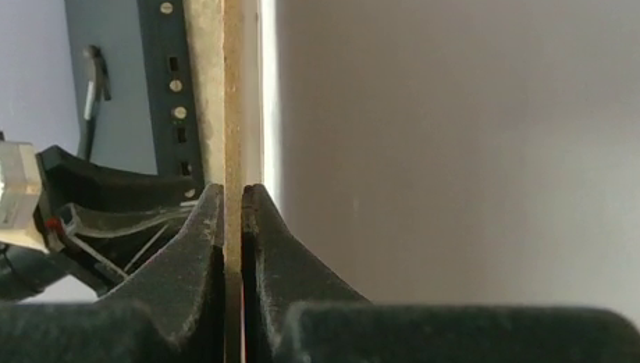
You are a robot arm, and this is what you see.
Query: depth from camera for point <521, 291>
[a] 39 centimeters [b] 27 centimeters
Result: b
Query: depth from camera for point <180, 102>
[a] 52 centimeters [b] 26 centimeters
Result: a
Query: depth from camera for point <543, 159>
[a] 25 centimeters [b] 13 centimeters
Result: a
